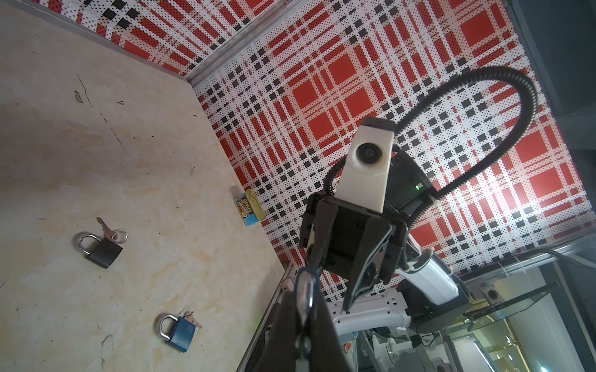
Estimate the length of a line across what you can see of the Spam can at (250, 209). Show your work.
Physical size ≈ 9.3 cm
Edge pixels: (243, 193), (256, 222)
Size in pixels = √((256 - 243)² + (222 - 193)²) = 32 px
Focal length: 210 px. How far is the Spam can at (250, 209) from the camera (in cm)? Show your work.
Depth = focal length × physical size / size in pixels = 210 × 9.3 / 32 = 61.0 cm
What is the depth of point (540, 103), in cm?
60.0
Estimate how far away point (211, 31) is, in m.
0.645
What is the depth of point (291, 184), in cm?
77.7
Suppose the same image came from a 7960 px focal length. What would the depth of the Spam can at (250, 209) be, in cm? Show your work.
Depth = focal length × physical size / size in pixels = 7960 × 9.3 / 32 = 2313.4 cm
